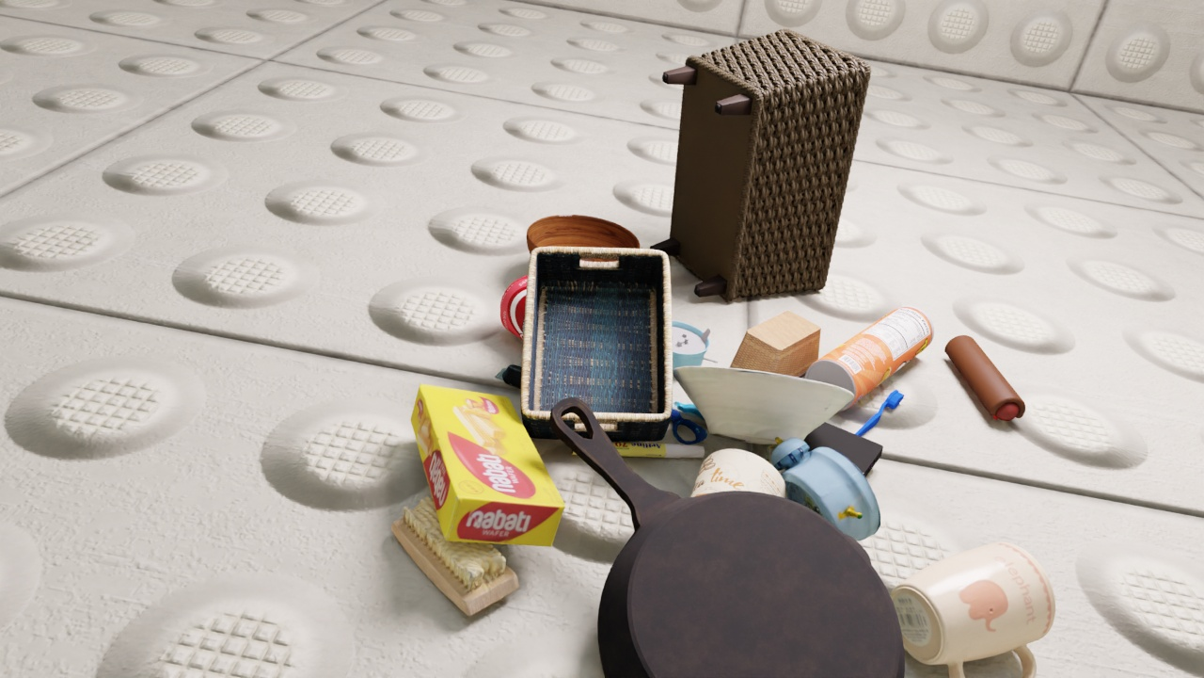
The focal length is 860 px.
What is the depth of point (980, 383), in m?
1.019
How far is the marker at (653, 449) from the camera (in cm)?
85.5
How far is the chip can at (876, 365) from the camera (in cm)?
102.5
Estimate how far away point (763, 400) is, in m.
0.816
